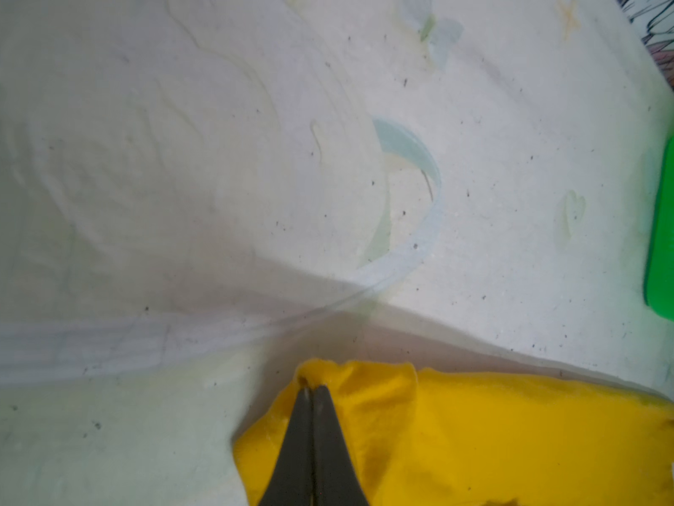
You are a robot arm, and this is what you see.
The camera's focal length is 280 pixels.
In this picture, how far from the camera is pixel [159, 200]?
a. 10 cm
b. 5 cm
a
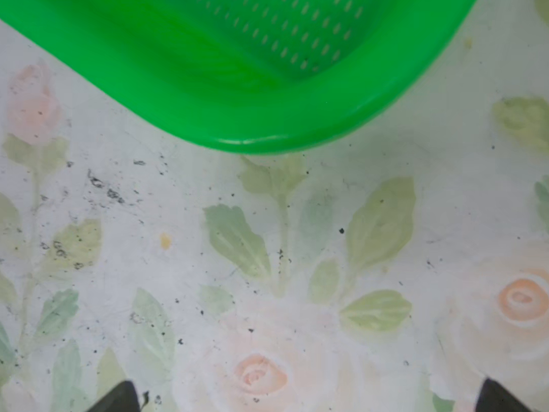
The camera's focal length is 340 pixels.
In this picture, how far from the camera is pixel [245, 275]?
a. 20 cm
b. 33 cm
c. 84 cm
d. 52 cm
a
